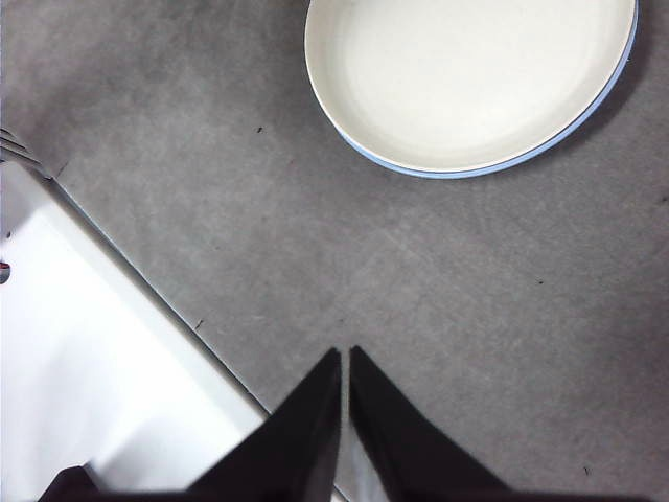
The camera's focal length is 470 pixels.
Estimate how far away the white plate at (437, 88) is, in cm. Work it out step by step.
Real span ≈ 18.4 cm
Edge pixels: (314, 88), (610, 88)
Apparent span = 610 − 314 = 296 px
Distance = focal length × real span ÷ apparent span = 470 × 18.4 ÷ 296 = 29.2 cm
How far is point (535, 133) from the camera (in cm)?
28.6
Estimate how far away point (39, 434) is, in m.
0.387
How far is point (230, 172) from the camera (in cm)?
37.6
